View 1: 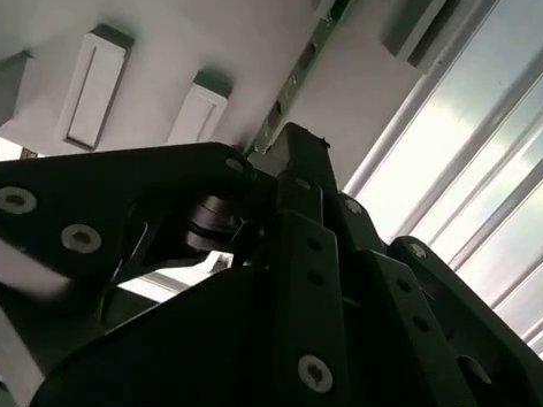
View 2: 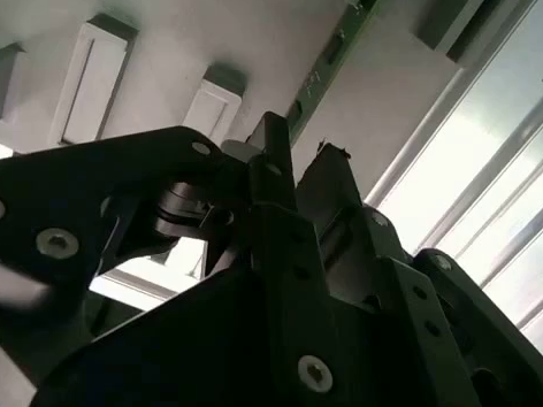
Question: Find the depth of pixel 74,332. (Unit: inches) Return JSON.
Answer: {"value_in": 2.8}

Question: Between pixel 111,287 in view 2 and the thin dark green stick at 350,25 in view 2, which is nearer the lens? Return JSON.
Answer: {"value": "thin dark green stick at 350,25 in view 2"}

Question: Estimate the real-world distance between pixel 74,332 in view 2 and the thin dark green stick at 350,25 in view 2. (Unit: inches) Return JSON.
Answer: {"value_in": 5.4}

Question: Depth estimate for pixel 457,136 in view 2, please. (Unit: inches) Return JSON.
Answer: {"value_in": 8.0}

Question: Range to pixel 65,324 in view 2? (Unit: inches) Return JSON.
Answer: {"value_in": 2.8}

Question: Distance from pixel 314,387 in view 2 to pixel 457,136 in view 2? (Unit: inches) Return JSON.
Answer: {"value_in": 6.6}

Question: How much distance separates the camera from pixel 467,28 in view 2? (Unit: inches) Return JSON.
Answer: {"value_in": 6.0}

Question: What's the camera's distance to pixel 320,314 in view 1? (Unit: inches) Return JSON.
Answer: {"value_in": 3.1}

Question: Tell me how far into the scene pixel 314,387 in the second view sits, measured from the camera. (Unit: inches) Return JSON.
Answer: {"value_in": 2.5}

